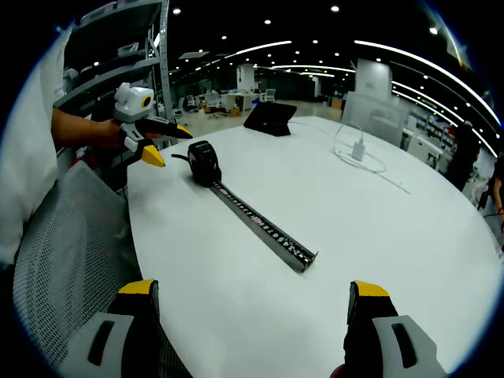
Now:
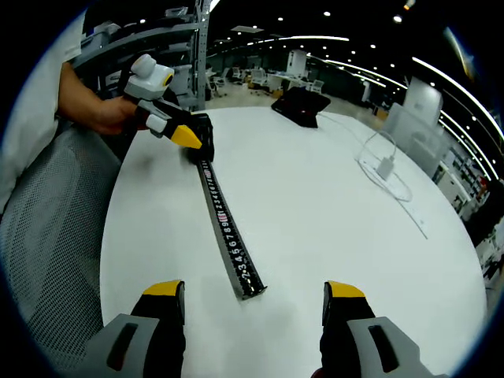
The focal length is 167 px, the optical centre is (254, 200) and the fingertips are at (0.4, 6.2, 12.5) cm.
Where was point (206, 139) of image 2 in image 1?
[214, 163]
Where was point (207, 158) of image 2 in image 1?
[216, 179]
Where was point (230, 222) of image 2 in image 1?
[265, 221]
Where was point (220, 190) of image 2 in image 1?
[241, 201]
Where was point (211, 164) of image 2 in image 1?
[222, 184]
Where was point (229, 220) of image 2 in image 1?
[263, 220]
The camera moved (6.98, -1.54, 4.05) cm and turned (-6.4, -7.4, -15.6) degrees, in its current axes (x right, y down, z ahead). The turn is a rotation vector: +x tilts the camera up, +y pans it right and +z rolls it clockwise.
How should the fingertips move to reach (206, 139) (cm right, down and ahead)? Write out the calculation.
Match in image 1: (214, 163)
Lens distortion: small
Without the rotation = (214, 163) rotated by (6.4, 7.4, 15.6) degrees = (249, 137)
Shift in x = 249 - 206 = 43 px
Pixels from centre = 249 - 254 = -5 px
Depth = (focal length × move right - pixels from centre × move ahead) / shift = (167 × 6.98 - (-5) × 4.05) / 43 = (1165.66 - (-20.25)) / 43 = 1185.91 / 43 = 27.6 cm
Right of the camera ≈ -8.6 cm
Down from the camera ≈ -10.8 cm
From the fingertips = (right, down, depth) - fingertips = (-8.6, -10.8, 27.6) - (0.4, 6.2, 12.5) = (-9.0, -17.0, 15.1) cm
Between the fingers? no
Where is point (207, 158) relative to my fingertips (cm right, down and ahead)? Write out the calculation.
Match in image 1: (216, 179)
Lens distortion: small
Without the rotation = (216, 179) rotated by (6.4, 7.4, 15.6) degrees = (247, 154)
Shift in x = 247 - 207 = 40 px
Pixels from centre = 247 - 254 = -7 px
Depth = (focal length × move right - pixels from centre × move ahead) / shift = (167 × 6.98 - (-7) × 4.05) / 40 = (1165.66 - (-28.35)) / 40 = 1194.01 / 40 = 29.9 cm
Right of the camera ≈ -8.9 cm
Down from the camera ≈ -7.8 cm
From the fingertips = (right, down, depth) - fingertips = (-8.9, -7.8, 29.9) - (0.4, 6.2, 12.5) = (-9.3, -14.0, 17.4) cm
Between the fingers? no
